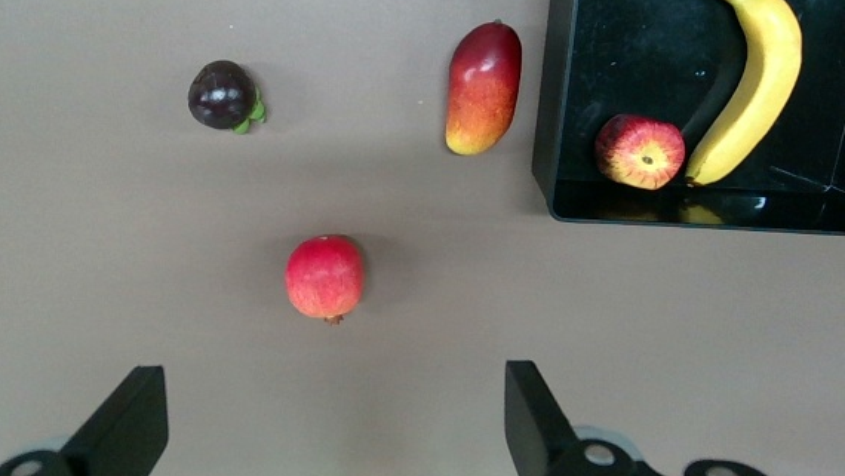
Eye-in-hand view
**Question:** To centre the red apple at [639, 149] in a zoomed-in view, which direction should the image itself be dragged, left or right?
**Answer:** Left.

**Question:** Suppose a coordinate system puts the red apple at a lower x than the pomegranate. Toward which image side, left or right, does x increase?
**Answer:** Left.

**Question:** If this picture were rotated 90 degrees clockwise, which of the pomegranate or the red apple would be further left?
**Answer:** The pomegranate.

